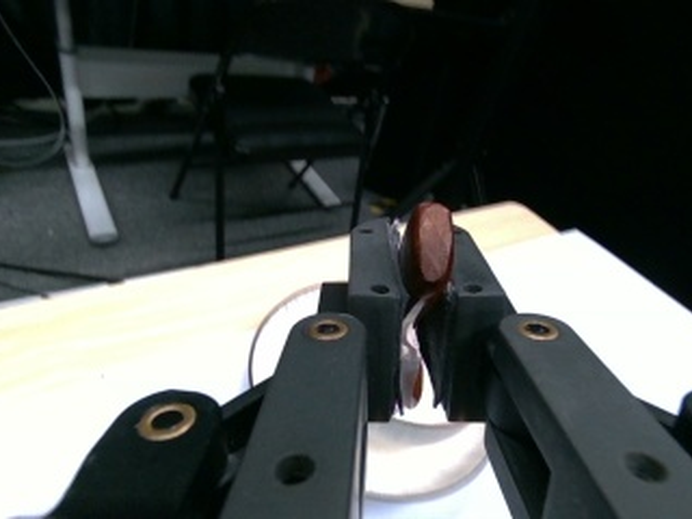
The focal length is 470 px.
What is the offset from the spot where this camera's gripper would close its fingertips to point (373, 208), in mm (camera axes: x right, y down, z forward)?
(87, -191, 1637)

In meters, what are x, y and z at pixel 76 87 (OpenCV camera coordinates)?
(-0.725, -0.465, 1.306)

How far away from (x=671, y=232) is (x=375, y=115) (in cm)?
79.2

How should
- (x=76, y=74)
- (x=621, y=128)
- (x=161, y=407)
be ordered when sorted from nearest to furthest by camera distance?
(x=161, y=407) → (x=621, y=128) → (x=76, y=74)

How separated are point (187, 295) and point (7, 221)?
47.21 inches

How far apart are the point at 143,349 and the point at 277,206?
50.49 inches

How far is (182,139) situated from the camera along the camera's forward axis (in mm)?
1859

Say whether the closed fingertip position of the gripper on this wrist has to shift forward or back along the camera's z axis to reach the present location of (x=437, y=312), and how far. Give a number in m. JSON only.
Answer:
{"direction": "back", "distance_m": 0.020}

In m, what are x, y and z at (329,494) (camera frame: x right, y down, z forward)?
(-0.002, 0.023, 0.046)

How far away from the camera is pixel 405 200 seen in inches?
64.00

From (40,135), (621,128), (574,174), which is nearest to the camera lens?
(621,128)

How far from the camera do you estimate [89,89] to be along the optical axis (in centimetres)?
138.3

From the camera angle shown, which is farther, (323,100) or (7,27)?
(7,27)

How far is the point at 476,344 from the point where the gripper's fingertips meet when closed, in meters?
0.031

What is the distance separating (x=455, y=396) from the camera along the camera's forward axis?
87mm

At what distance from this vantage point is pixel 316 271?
1.556ft

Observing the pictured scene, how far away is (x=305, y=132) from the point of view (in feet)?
3.875

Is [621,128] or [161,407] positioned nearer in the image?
[161,407]

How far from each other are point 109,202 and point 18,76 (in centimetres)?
54.3

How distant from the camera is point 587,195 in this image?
3.772 ft

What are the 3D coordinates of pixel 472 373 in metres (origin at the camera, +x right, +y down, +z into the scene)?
(0.024, 0.021, 0.086)

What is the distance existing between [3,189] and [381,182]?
1176 mm

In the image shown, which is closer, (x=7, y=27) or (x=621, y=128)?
(x=621, y=128)

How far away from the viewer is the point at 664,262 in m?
1.002

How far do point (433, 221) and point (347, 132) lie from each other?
1193mm

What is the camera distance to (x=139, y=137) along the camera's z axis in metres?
1.794

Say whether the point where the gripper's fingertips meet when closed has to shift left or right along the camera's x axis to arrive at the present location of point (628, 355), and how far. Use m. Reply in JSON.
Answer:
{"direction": "right", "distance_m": 0.267}
